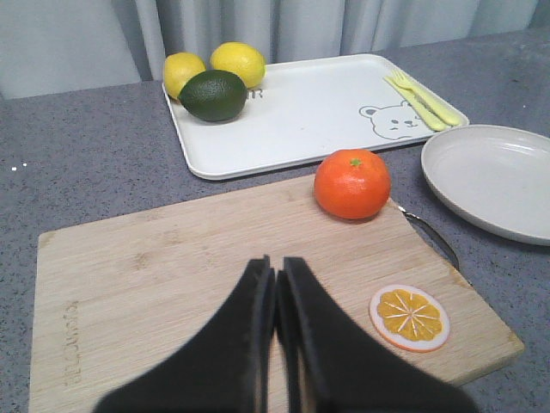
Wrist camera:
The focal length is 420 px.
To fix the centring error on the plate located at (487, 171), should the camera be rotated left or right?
Right

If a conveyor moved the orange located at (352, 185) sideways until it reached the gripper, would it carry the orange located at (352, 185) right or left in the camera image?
Left

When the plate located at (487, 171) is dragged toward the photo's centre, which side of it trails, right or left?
Right

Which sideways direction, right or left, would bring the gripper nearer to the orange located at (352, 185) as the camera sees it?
Right

